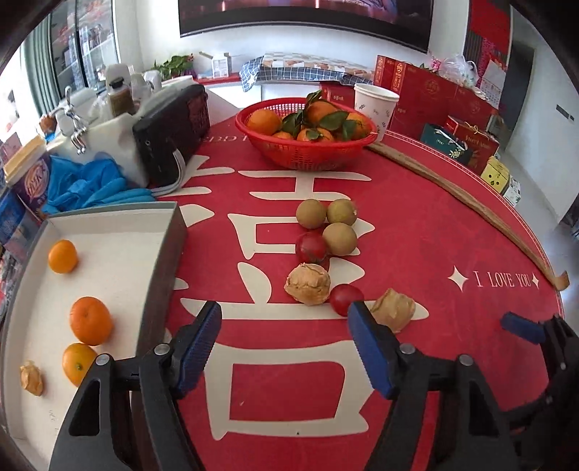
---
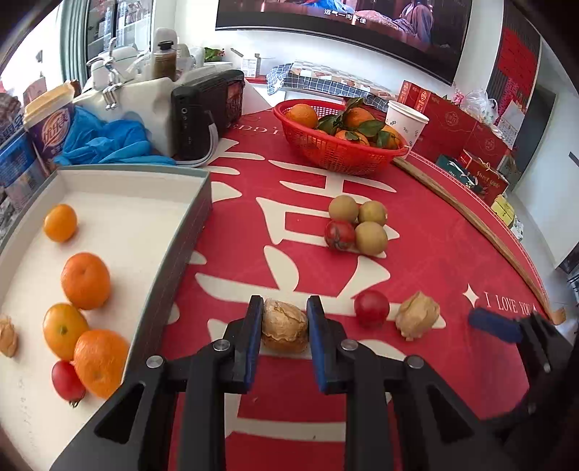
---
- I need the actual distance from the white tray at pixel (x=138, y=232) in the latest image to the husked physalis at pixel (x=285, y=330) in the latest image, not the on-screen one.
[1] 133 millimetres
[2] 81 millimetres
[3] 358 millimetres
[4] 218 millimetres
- 1
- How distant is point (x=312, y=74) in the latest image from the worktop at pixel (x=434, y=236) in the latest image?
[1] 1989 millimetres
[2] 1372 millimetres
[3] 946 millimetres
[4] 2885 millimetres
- 2
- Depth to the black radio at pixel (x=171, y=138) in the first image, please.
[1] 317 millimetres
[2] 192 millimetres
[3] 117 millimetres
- 2
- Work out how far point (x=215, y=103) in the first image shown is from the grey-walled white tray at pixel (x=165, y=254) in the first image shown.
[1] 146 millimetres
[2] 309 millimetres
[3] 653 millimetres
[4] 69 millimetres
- 2
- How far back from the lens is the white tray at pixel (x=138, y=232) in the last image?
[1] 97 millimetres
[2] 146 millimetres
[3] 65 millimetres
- 2
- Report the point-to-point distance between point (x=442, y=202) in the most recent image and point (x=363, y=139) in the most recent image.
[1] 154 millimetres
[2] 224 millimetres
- 1
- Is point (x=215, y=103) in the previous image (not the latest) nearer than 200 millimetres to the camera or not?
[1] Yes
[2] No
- 2
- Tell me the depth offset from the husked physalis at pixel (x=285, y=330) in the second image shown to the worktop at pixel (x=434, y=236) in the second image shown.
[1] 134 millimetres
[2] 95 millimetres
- 2
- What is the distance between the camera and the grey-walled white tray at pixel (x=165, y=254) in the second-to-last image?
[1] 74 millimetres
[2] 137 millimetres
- 2
